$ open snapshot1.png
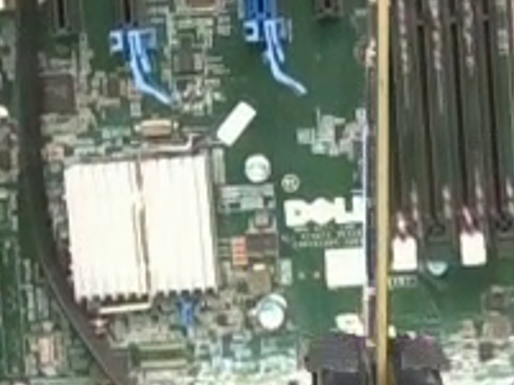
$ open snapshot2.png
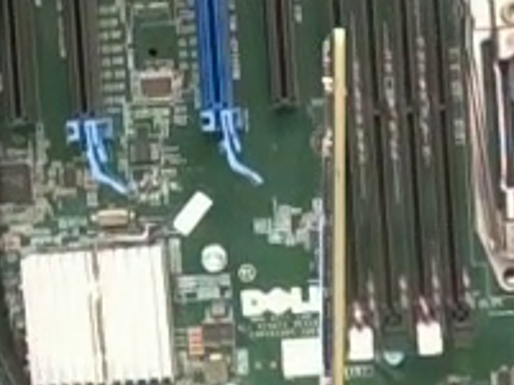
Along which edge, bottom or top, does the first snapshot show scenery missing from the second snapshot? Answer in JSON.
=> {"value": "bottom"}
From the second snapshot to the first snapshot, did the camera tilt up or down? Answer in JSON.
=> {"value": "down"}
